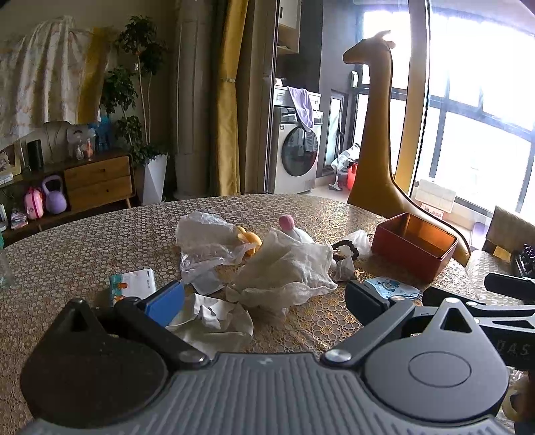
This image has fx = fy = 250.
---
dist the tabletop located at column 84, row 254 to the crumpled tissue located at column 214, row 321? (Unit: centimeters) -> 37.4
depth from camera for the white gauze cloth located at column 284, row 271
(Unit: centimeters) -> 37.3
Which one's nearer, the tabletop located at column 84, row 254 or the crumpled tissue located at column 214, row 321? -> crumpled tissue
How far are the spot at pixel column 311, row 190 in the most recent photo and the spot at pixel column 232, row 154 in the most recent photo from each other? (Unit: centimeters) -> 101.1
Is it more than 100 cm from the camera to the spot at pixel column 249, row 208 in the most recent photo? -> No.
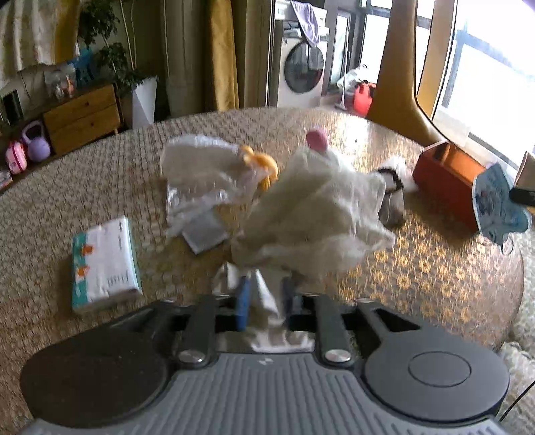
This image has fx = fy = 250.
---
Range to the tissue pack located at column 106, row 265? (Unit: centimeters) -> 23.2
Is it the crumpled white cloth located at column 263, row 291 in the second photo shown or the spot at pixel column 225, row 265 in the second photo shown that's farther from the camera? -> spot at pixel column 225, row 265 in the second photo shown
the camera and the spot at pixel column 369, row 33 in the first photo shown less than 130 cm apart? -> No.
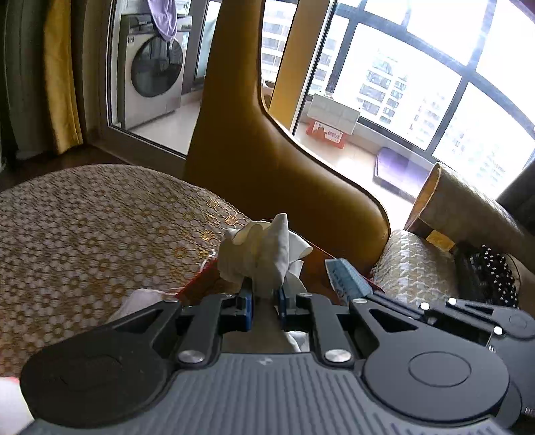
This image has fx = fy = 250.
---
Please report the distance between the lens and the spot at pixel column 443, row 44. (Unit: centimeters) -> 125.2
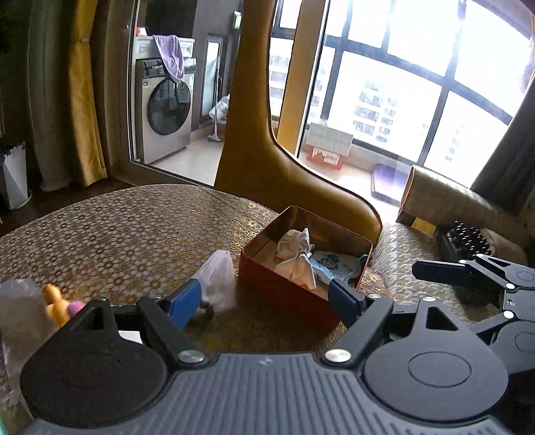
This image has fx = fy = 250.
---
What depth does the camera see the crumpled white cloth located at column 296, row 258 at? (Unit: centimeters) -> 38.9
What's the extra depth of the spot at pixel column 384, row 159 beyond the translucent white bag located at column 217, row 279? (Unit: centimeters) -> 181.4
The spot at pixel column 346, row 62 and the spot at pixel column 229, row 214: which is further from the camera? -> spot at pixel column 346, row 62
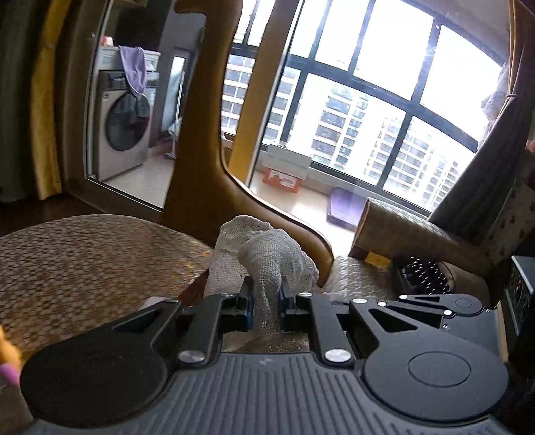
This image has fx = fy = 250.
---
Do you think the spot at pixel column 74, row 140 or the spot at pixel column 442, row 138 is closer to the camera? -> spot at pixel column 74, row 140
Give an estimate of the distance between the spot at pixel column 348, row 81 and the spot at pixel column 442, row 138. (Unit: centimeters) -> 110.6
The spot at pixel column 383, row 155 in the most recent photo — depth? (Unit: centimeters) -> 218.5
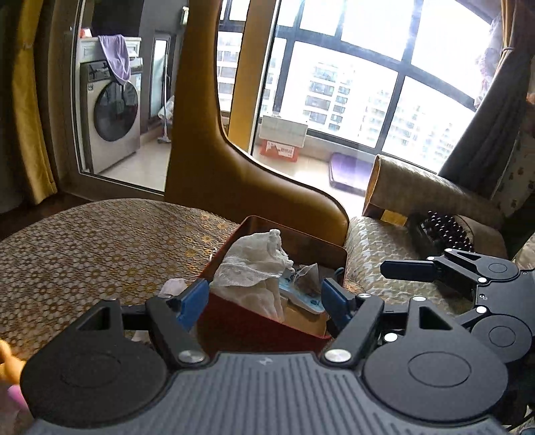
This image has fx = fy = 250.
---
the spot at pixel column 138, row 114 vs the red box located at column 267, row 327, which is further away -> spot at pixel column 138, row 114
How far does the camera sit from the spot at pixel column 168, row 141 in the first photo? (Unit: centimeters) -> 182.2
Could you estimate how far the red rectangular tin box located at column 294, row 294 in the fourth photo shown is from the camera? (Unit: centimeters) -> 33.7
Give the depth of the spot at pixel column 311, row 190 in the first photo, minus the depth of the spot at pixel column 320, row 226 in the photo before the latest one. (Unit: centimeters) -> 60.0
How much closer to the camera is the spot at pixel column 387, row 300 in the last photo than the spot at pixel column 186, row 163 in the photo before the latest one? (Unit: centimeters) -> 30.9
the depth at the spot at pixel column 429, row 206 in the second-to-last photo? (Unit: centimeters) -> 225.9
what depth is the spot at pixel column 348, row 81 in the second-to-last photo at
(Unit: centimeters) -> 195.7
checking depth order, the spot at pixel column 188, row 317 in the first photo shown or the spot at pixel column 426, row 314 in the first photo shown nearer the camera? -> spot at pixel column 426, row 314 in the first photo shown
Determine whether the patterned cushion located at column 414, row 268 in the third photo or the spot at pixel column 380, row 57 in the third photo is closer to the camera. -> patterned cushion located at column 414, row 268 in the third photo
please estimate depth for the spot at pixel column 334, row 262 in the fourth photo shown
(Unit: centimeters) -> 43.2
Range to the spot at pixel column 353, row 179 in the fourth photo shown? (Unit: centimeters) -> 208.7
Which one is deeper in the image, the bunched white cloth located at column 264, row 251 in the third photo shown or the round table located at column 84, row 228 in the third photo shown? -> round table
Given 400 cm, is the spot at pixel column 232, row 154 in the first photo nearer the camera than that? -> Yes.
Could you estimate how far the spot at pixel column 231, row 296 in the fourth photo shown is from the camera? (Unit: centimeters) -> 35.6
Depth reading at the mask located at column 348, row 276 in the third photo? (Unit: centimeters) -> 16.7
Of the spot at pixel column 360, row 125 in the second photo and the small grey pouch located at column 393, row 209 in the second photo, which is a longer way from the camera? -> spot at pixel column 360, row 125 in the second photo
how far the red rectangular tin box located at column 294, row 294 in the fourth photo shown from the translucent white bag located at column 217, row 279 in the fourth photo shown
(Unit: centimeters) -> 11.7
